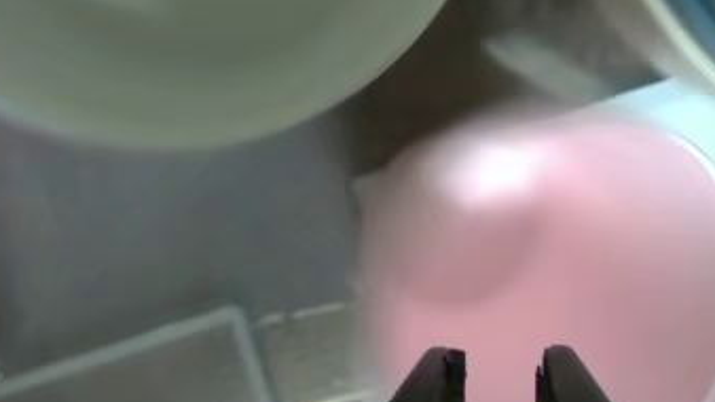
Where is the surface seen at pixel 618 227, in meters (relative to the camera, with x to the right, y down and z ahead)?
(0.083, 0.009, 0.209)

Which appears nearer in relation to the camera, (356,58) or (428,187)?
(356,58)

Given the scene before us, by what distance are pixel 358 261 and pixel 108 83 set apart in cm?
8.9

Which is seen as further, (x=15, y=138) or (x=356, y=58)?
(x=15, y=138)

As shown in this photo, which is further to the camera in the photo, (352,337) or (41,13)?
(352,337)

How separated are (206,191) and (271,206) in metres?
0.018

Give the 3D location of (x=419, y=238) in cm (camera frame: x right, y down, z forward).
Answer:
(1.9, 1.1, 20.8)

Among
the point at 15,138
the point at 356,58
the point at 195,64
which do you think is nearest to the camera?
the point at 356,58

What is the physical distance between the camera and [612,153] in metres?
0.205

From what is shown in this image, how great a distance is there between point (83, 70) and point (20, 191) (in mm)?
63

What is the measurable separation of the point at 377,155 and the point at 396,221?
2.0cm

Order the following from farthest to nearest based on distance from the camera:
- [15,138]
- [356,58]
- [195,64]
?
1. [15,138]
2. [195,64]
3. [356,58]

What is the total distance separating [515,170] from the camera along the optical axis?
205 mm

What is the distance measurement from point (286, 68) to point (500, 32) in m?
0.077

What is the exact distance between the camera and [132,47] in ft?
0.548

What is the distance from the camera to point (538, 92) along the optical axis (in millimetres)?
205

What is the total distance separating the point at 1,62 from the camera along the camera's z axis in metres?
0.139

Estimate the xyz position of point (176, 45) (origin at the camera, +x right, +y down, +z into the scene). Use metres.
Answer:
(-0.042, -0.037, 0.171)

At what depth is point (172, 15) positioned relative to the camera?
0.570ft

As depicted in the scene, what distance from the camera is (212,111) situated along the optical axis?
0.146 meters

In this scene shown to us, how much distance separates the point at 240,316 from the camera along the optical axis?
0.684ft

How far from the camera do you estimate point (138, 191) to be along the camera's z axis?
20.1 centimetres

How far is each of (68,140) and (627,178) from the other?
0.161m
